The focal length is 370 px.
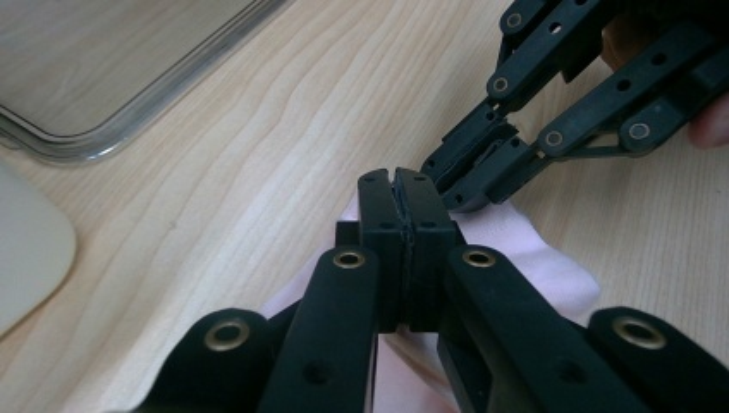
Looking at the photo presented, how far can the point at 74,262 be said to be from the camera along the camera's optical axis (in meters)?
0.15

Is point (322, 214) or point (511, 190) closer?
point (511, 190)

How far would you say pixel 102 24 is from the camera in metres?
0.23

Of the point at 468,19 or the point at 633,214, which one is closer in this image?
the point at 633,214

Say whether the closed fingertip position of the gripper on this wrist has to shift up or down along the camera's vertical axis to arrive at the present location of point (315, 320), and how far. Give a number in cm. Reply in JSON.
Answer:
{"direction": "down", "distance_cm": 1.6}

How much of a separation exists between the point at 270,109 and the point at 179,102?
49 millimetres

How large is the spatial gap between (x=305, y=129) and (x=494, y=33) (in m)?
0.14

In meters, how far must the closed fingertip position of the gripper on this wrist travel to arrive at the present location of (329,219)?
0.06

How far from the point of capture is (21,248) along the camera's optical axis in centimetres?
12.6

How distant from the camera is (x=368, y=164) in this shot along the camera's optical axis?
0.587 feet

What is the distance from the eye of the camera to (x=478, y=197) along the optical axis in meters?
0.14

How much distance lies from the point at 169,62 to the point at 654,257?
0.26 metres

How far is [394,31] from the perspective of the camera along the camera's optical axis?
22.9 cm

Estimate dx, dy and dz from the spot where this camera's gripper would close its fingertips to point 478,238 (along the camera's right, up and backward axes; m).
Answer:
(0.038, -0.011, -0.045)

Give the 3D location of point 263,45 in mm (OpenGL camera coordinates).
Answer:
(-60, 96, -221)

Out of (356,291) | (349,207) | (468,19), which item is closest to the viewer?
(356,291)

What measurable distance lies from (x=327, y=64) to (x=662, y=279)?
19.2 centimetres

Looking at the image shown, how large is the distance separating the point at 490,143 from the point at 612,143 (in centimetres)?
3.8

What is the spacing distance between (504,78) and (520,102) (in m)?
0.01

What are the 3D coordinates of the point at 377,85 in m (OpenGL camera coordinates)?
(0.007, 0.067, -0.205)

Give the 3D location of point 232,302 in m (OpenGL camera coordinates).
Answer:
(-0.052, -0.037, -0.146)

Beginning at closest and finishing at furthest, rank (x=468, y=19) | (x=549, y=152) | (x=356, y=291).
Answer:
(x=356, y=291) → (x=549, y=152) → (x=468, y=19)

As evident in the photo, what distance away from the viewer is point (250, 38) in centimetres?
22.3

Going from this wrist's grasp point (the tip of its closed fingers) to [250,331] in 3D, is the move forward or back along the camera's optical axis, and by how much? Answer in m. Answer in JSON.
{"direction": "back", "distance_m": 0.051}

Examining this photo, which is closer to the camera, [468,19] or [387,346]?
[387,346]

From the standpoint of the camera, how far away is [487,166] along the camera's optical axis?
13.1 centimetres

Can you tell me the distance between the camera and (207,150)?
7.17 inches
